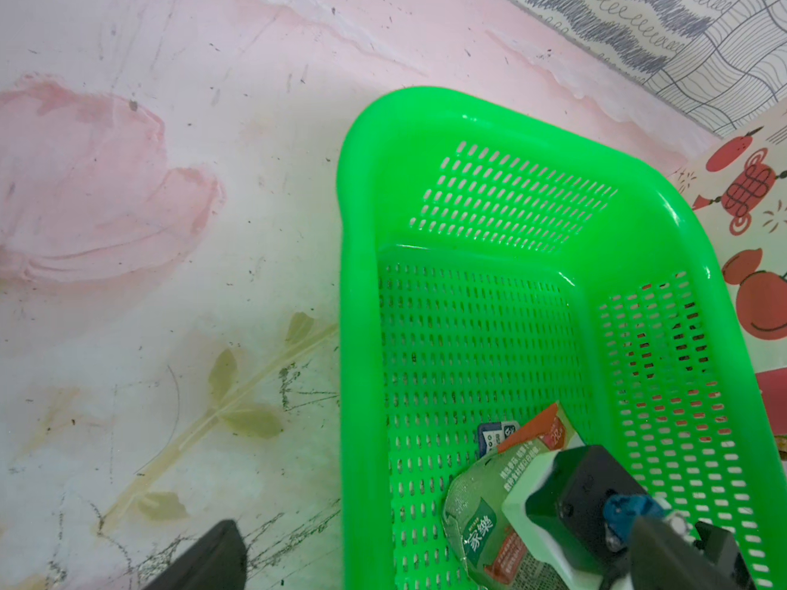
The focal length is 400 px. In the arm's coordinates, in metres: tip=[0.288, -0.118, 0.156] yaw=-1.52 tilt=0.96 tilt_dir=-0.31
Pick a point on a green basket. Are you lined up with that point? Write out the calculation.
Green basket: pixel (534, 281)
Going straight down, the gripper lands at: (378, 529)
Error right in the picture: about 0.152 m
Error up in the picture: about 0.158 m
Picture right, in the arm's axes = (cos(yaw), sin(yaw)) = (cos(-1.52), sin(-1.52)) = (0.051, -0.999)
Picture up, in the arm's axes = (-sin(yaw), cos(yaw)) = (0.999, 0.051)
Move = error right * picture right + error up * picture up = 0.152 * (0.051, -0.999) + 0.158 * (0.999, 0.051) = (0.166, -0.144) m
Target = tip + move = (0.288, -0.118) + (0.166, -0.144) = (0.454, -0.262) m
Distance to move = sqrt(0.166^2 + (-0.144)^2) = 0.220 m
Lined up (within 0.02 m)? 0.220 >= 0.02, so no
